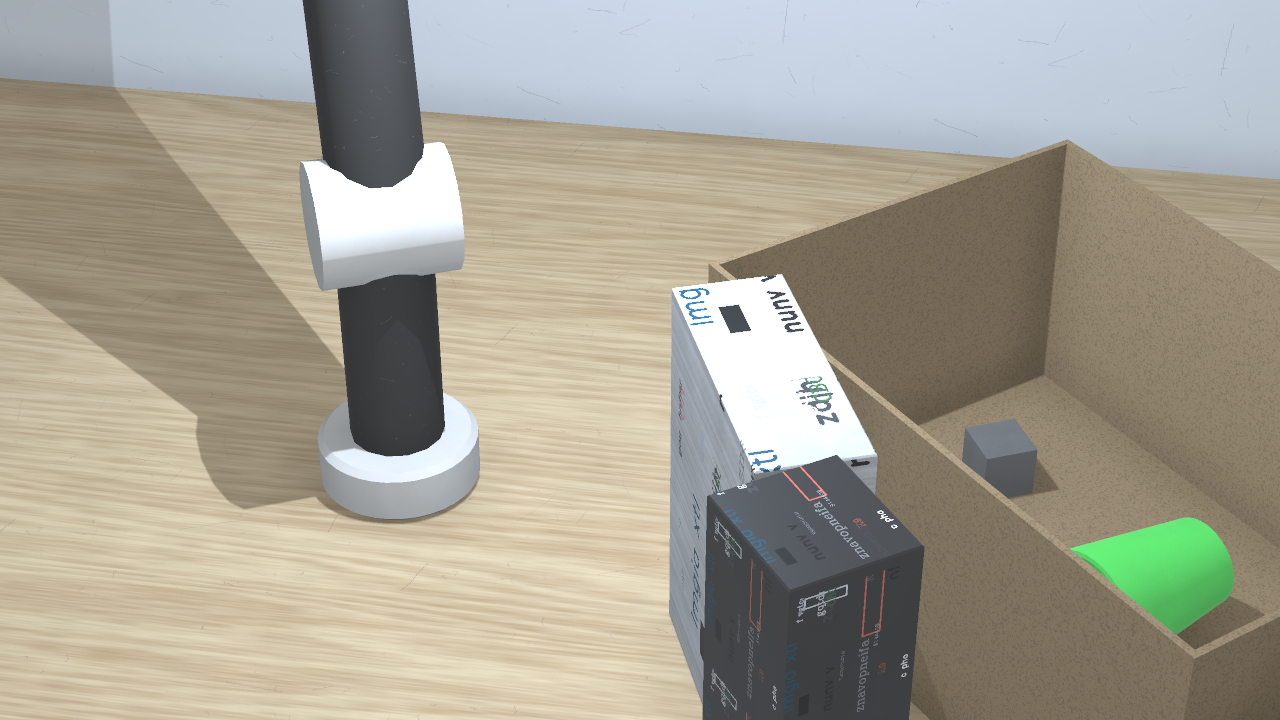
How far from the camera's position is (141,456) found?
138.3 cm

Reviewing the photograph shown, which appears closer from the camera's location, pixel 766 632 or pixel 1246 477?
pixel 766 632

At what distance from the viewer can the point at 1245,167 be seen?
5.434 feet

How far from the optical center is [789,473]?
99.4cm

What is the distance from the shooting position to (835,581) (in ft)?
3.081

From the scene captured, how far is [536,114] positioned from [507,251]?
0.621 feet

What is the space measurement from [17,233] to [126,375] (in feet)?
0.675

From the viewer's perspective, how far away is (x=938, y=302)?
1.363 m

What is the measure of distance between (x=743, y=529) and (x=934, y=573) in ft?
0.701

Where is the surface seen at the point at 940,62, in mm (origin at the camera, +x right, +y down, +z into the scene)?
(219, -217, 1649)

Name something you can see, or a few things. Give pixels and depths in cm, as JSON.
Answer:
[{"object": "block", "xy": [1001, 456], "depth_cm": 132.4}]

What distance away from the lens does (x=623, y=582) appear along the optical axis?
4.218ft

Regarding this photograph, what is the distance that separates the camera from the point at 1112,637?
103.0cm

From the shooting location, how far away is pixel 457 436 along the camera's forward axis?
134.1 centimetres

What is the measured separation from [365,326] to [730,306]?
25.1 cm

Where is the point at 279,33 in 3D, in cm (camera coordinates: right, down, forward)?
(-27.5, -24.9, 172.5)

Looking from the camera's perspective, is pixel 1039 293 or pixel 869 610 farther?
pixel 1039 293

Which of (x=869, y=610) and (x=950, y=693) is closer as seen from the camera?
(x=869, y=610)
